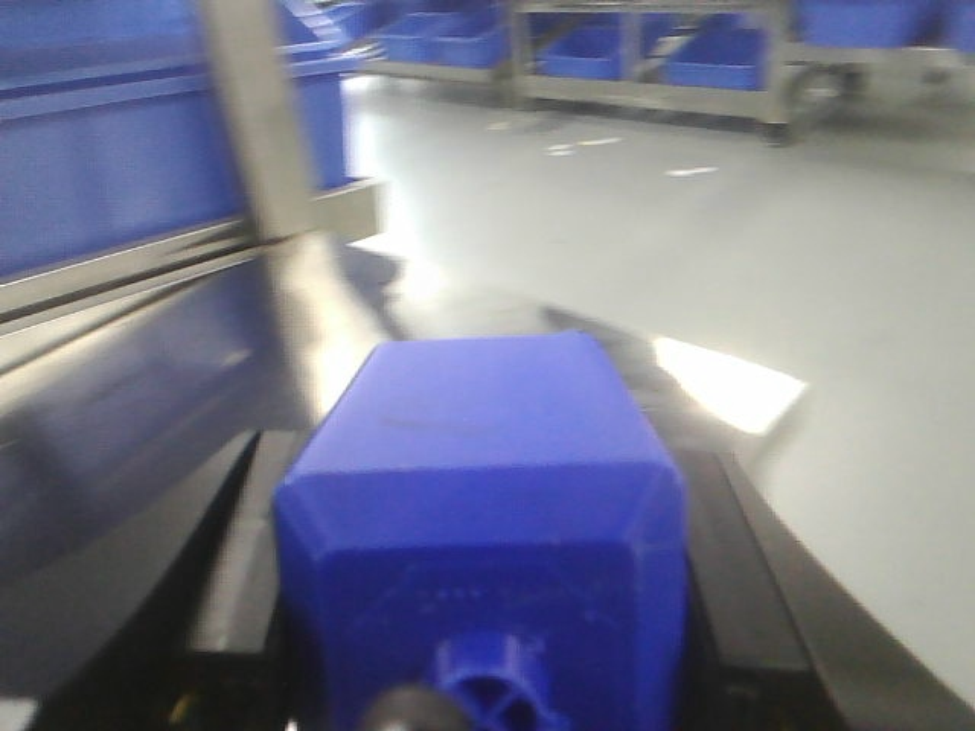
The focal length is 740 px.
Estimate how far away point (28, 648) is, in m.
0.07
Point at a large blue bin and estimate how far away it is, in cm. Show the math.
Position in the image: (479, 510)
Endpoints: (278, 531), (683, 531)
Apparent size = 683 − 278 = 405 px
Physical size ≈ 4.3 cm
Depth = focal length × physical size / apparent size = 740 × 4.3 / 405 = 7.9 cm
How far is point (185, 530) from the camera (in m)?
0.09
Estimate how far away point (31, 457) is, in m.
0.48
